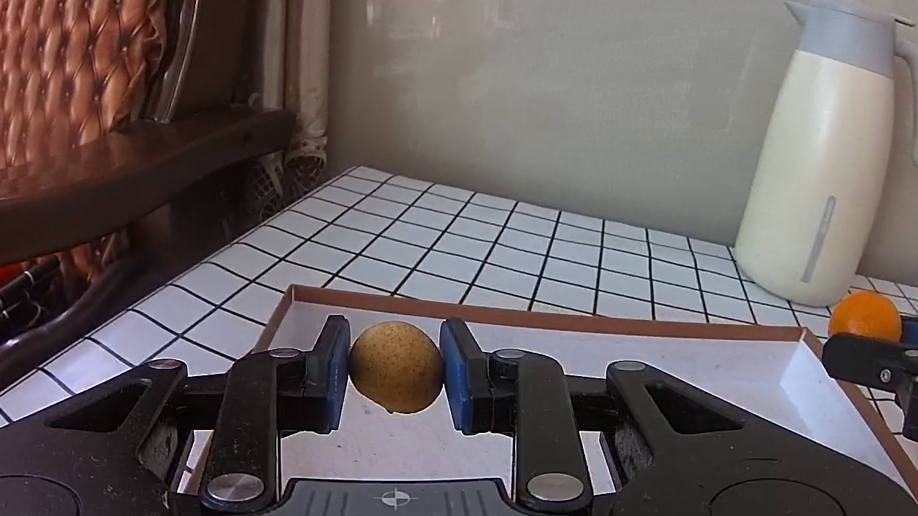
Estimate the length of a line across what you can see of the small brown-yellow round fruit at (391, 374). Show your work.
Physical span ≈ 2.1 cm
Edge pixels: (374, 401), (421, 331)
Span in the image = √((421 - 374)² + (401 - 331)²) = 84 px
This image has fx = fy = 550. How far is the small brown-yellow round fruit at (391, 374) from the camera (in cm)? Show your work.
Depth = focal length × physical span / span in the image = 550 × 2.1 / 84 = 13.8 cm
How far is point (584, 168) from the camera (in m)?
0.577
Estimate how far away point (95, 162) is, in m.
0.389
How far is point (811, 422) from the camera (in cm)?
24.2
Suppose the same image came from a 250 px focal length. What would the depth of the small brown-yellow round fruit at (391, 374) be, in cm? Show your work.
Depth = focal length × physical span / span in the image = 250 × 2.1 / 84 = 6.2 cm
